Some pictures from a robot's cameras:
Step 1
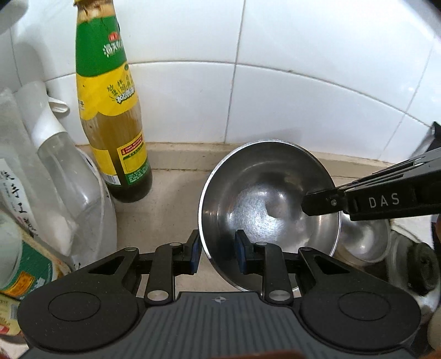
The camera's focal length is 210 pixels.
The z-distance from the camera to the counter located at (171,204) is 280 mm.
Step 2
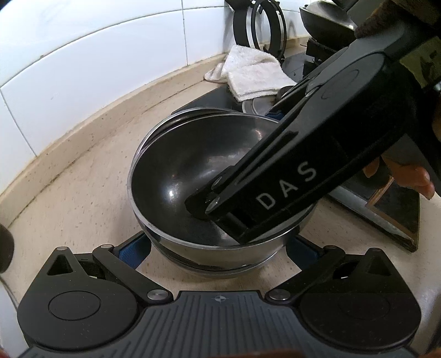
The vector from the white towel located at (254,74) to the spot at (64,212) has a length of 399 mm.
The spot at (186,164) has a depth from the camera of 156 mm.
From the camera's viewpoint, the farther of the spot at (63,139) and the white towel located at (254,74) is the white towel located at (254,74).
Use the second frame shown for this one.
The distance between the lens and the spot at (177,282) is 161 mm.
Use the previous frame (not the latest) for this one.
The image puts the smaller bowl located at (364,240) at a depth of 232 mm.
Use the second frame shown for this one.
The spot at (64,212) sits 203 mm from the camera.
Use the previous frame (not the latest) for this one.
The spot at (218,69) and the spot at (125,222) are 229 mm apart.
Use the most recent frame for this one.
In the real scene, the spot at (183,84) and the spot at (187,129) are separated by 279 mm, point to point.
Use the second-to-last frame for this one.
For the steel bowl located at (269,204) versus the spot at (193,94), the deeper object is the spot at (193,94).
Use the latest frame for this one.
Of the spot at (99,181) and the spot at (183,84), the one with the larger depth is the spot at (183,84).
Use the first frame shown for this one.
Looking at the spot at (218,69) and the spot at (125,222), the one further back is the spot at (125,222).
